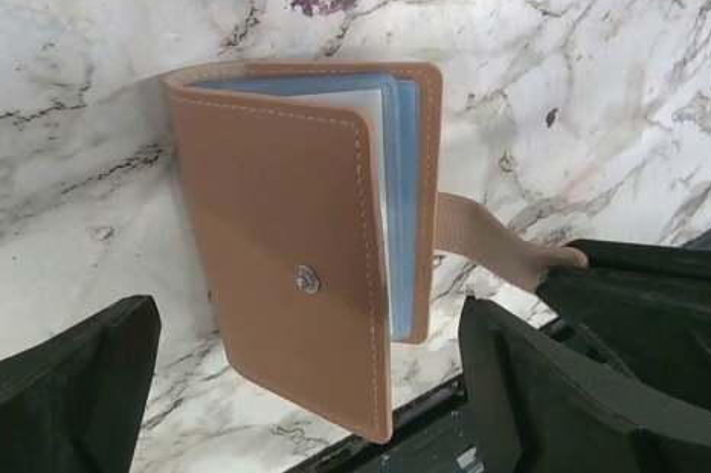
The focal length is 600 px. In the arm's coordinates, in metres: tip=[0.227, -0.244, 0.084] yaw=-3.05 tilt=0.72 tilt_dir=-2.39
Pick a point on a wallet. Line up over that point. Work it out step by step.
Wallet: at (321, 217)
Spot straight below the gripper: (230, 247)
Gap right in the picture: about 0.010 m
Gap up in the picture: about 0.020 m
Picture right, in the arm's axes = (cos(yaw), sin(yaw)) = (cos(-3.05), sin(-3.05)) = (-0.996, -0.091)
Picture up, in the arm's axes = (-sin(yaw), cos(yaw)) = (0.091, -0.996)
Move = gap right * picture right + gap up * picture up = 0.010 * (-0.996, -0.091) + 0.020 * (0.091, -0.996) = (-0.008, -0.021) m
Goal = tip + move = (0.227, -0.244) + (-0.008, -0.021) = (0.219, -0.265) m
Length of the move = sqrt((-0.008)^2 + (-0.021)^2) = 0.022 m
Already lined up (within 0.02 m)? 0.022 >= 0.02, so no
